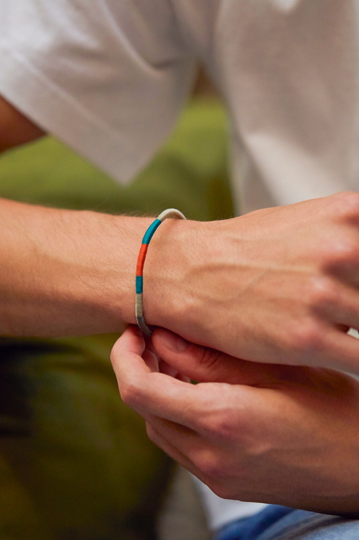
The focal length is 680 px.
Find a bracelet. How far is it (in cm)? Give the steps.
Position in the image: (141, 264)
Opposite edges: (140, 329), (165, 210)
Size in pixels = √((165 − 140)² + (329 − 210)²) = 122 px
True size ≈ 6.0 cm
Distance from the camera = focal length × true size / size in pixels = 680 × 6.0 / 122 = 33.4 cm
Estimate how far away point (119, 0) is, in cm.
43.0
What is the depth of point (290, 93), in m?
0.443
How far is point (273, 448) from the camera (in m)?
0.300
